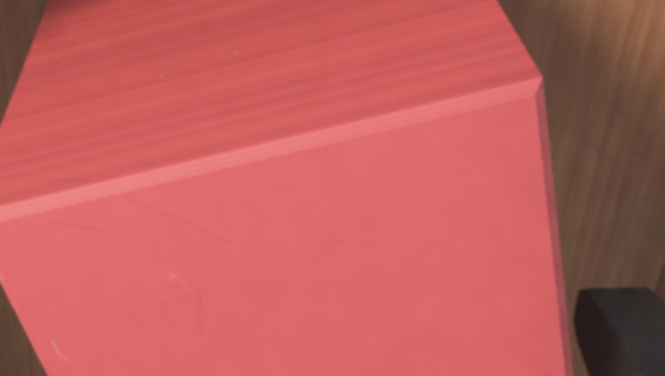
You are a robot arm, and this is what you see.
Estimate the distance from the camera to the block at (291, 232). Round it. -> 3 inches
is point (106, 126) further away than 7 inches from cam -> no
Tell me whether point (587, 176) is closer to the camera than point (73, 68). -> no
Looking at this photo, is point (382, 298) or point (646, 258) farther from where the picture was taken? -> point (646, 258)
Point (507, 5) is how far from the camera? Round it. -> 6 inches
